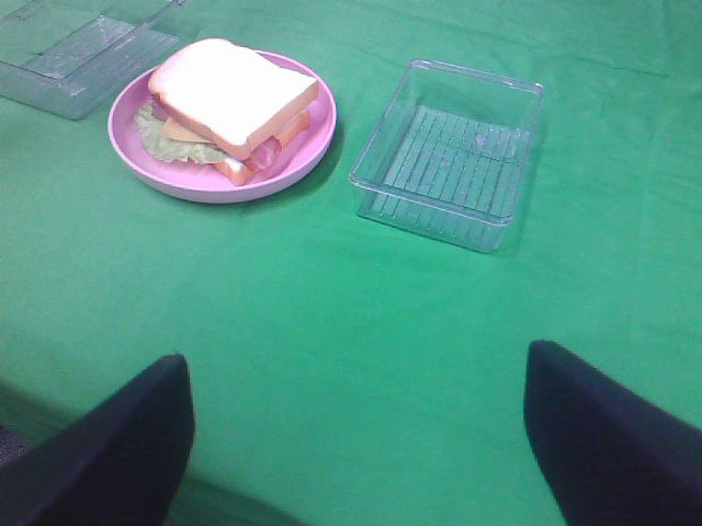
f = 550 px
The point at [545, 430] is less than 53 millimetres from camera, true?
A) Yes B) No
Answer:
B) No
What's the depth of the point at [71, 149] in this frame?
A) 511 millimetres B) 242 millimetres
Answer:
A) 511 millimetres
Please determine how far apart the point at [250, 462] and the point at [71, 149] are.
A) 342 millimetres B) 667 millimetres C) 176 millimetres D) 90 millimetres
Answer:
A) 342 millimetres
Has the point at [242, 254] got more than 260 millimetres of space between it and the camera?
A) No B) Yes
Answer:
B) Yes
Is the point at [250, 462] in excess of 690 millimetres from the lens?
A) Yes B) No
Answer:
B) No
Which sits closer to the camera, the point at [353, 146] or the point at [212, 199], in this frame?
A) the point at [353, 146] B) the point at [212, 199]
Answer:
B) the point at [212, 199]
